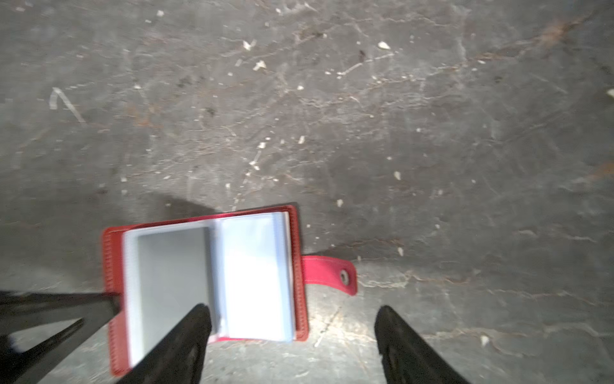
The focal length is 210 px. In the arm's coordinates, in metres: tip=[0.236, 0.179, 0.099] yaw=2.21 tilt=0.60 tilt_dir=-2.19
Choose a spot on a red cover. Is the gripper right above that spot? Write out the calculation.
Red cover: at (316, 269)
Where the gripper would land: (314, 265)
Gap right in the image ~ 0.002 m
Gap up in the image ~ -0.003 m
Image right, in the arm's axes = (cos(yaw), sin(yaw)) = (cos(2.21), sin(2.21)) = (-0.597, 0.803)
Image up, in the arm's axes = (-sin(yaw), cos(yaw)) = (-0.803, -0.597)
Move = gap right * image right + gap up * image up = 0.002 * (-0.597, 0.803) + (-0.003) * (-0.803, -0.597) = (0.001, 0.003) m
New position = tip + move = (0.236, 0.179) + (0.001, 0.003) = (0.237, 0.182) m
Distance to move = sqrt(0.001**2 + 0.003**2) = 0.003 m
Lined up (within 0.02 m)? 0.003 < 0.02, so yes
